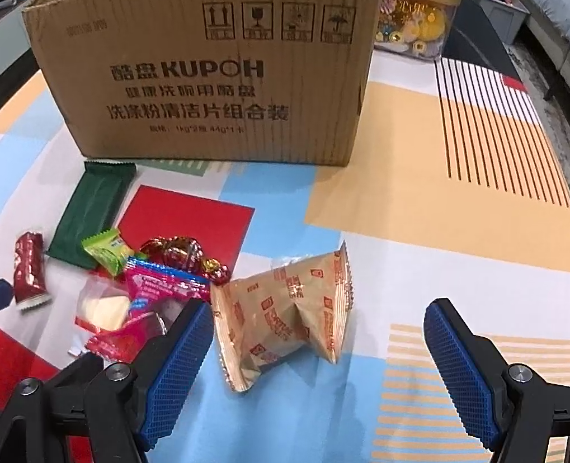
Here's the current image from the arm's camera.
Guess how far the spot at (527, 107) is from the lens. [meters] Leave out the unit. 0.317
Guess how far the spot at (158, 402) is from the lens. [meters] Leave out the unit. 0.070
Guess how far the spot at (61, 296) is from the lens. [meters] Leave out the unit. 0.203
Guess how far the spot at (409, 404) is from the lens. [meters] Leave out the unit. 0.168
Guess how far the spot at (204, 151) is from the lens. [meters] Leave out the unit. 0.253
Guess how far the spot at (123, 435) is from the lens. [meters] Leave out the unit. 0.055
